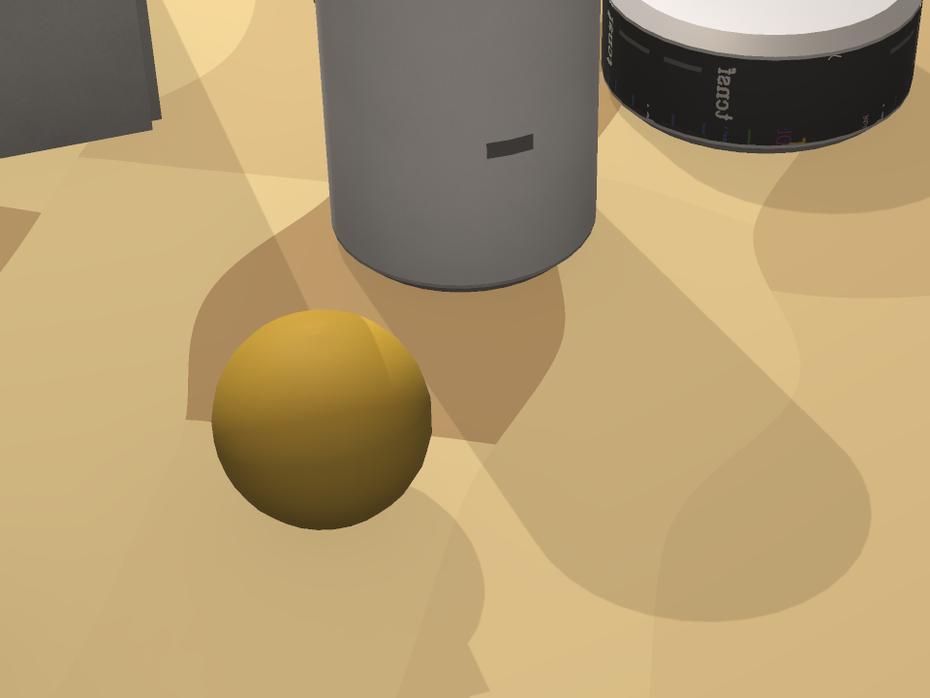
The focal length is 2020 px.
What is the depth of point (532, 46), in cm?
44.3
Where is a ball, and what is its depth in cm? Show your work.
Position in the image: (322, 419)
Opposite edges: (321, 309), (321, 529)
Apparent size = 529 - 309 = 220 px
True size ≈ 4.4 cm
Depth = focal length × true size / apparent size = 2020 × 4.4 / 220 = 40.4 cm
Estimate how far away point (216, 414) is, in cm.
40.2
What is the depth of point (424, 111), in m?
0.449
